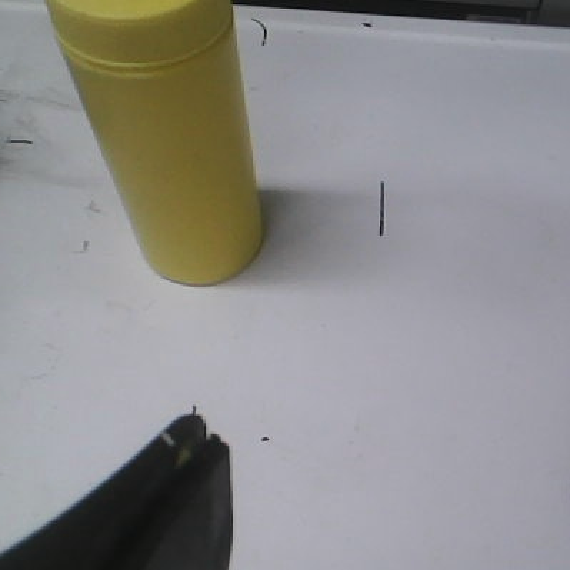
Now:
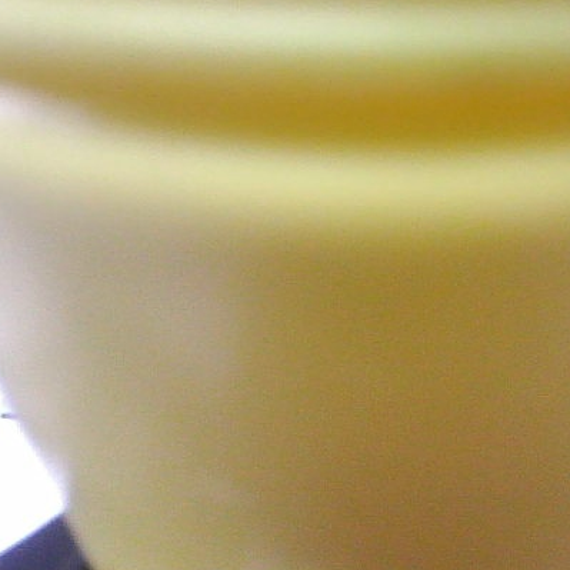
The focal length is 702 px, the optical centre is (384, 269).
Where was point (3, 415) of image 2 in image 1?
[7, 134]
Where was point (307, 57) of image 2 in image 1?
out of view
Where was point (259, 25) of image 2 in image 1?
out of view
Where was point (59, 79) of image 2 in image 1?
out of view
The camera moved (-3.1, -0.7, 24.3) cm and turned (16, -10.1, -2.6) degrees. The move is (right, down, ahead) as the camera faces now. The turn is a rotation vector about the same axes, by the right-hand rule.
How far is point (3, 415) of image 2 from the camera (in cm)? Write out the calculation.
Same point in image 1: (7, 134)
Lens distortion: small
Without the rotation = (7, 134) rotated by (-16, 10.1, 2.6) degrees = (161, 322)
Shift in x = 161 - 3 = 158 px
Pixels from centre = 161 - 384 = -223 px
Depth = (focal length * move right - pixels from centre * move ahead) / shift = (702 * (-3.1) - (-223) * 24.3) / 158 = (-2176.2 - (-5418.9)) / 158 = 3242.7 / 158 = 20.5 cm
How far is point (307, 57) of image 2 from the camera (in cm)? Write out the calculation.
Same point in image 1: out of view, so can't triangulate
Depth ≈ 25.9 cm
